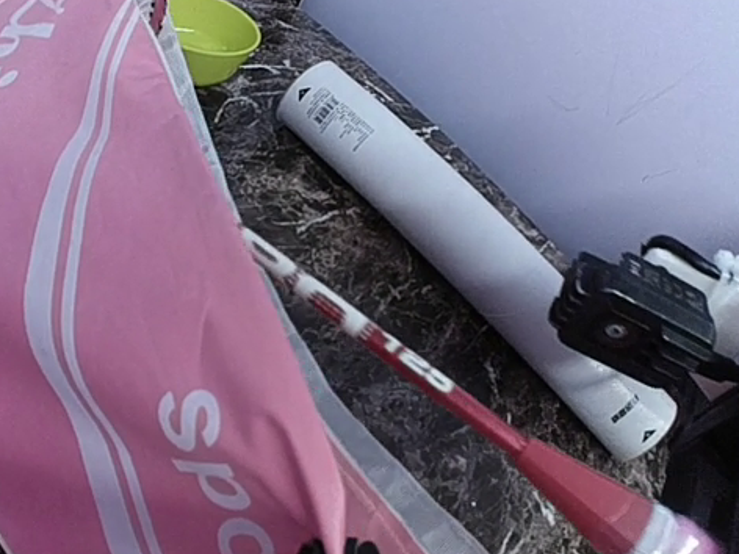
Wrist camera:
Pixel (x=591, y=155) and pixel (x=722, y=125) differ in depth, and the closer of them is pixel (x=722, y=125).
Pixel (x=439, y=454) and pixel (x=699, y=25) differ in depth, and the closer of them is pixel (x=439, y=454).
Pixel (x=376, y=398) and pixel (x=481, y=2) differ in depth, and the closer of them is pixel (x=376, y=398).
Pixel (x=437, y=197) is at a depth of 39 cm.
